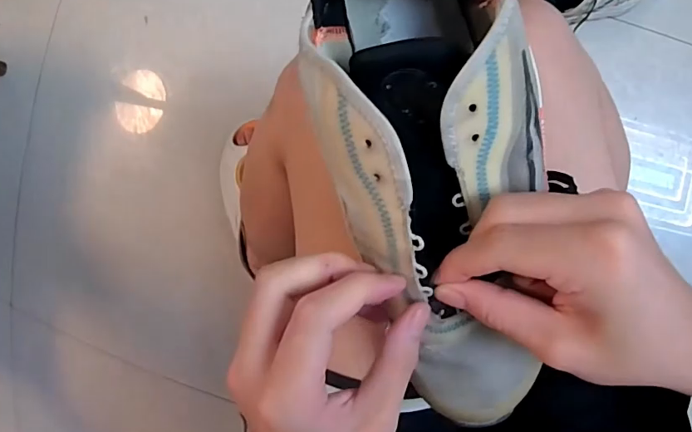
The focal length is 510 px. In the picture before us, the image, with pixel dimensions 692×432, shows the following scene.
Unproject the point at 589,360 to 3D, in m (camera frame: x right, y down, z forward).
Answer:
(0.103, 0.064, 0.197)

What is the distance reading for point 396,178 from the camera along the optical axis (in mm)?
203

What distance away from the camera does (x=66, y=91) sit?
2.847 feet

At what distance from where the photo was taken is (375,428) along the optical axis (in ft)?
0.764

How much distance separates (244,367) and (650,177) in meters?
0.747

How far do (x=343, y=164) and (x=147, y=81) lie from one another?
29.10 inches

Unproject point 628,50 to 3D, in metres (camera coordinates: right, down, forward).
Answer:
(0.456, -0.263, 0.703)

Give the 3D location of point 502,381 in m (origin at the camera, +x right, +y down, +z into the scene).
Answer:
(0.088, 0.096, 0.273)

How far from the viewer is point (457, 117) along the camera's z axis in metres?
0.210

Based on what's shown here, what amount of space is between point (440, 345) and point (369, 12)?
18.1 centimetres

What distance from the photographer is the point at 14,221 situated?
92.1 cm

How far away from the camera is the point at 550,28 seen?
0.289 meters

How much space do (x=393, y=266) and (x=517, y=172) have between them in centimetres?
7.4

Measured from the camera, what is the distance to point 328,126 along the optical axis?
21.0 cm

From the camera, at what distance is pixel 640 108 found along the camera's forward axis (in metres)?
0.709

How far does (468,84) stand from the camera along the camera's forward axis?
0.658 feet
